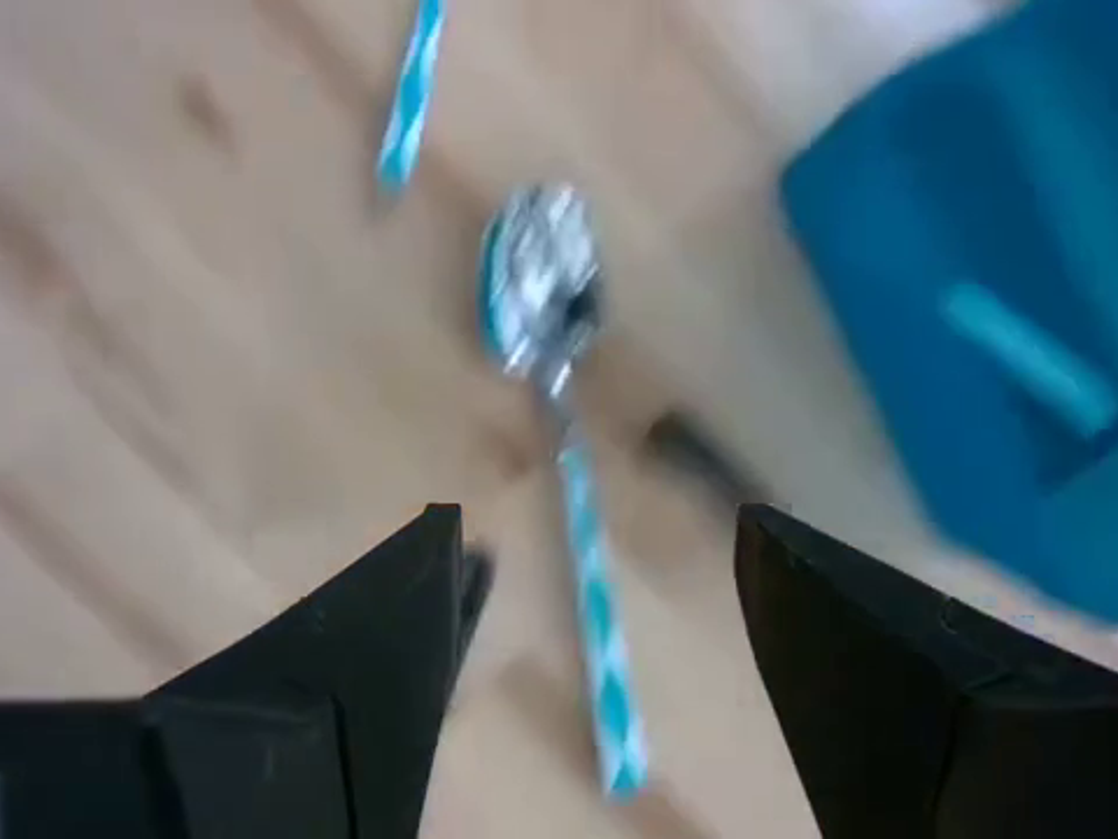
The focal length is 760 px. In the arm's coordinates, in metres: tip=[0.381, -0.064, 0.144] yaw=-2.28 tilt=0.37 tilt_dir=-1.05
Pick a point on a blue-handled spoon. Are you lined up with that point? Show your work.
Blue-handled spoon: at (555, 397)
Where the gripper would land: (519, 465)
Offset right in the image ≈ 0.012 m
Offset up in the image ≈ 0.023 m
Image right, in the arm's axes = (cos(yaw), sin(yaw)) = (cos(-2.28), sin(-2.28)) = (-0.651, -0.759)
Image up, in the arm's axes = (-sin(yaw), cos(yaw)) = (0.759, -0.651)
Move = offset right × image right + offset up × image up = 0.012 × (-0.651, -0.759) + 0.023 × (0.759, -0.651) = (0.010, -0.024) m
New position = tip + move = (0.381, -0.064) + (0.010, -0.024) = (0.391, -0.088) m
Distance to move = √(0.010² + (-0.024)²) = 0.026 m
Lined up (within 0.02 m)? 0.026 ≥ 0.02, so no
